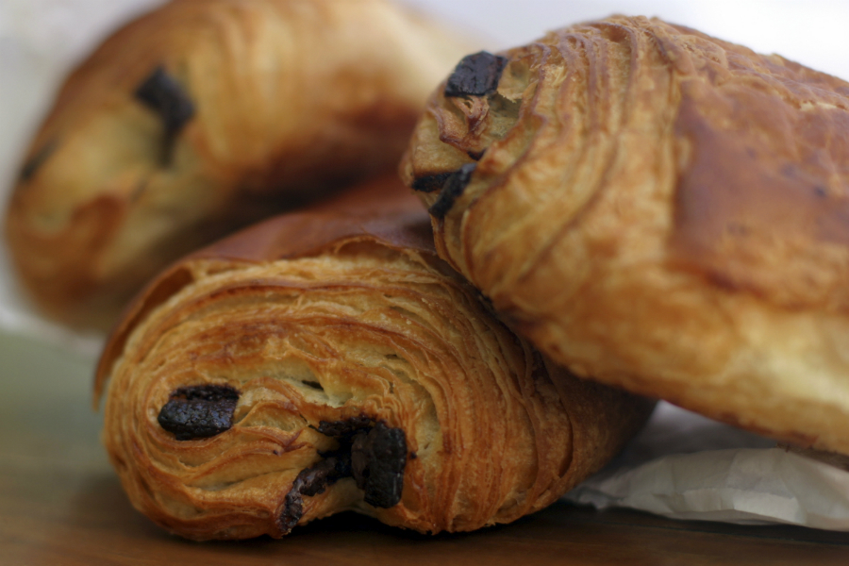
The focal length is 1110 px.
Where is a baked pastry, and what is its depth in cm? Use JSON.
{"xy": [339, 386], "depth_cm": 17.1}
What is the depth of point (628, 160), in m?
0.145
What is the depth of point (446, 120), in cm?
17.0
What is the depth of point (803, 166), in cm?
15.1
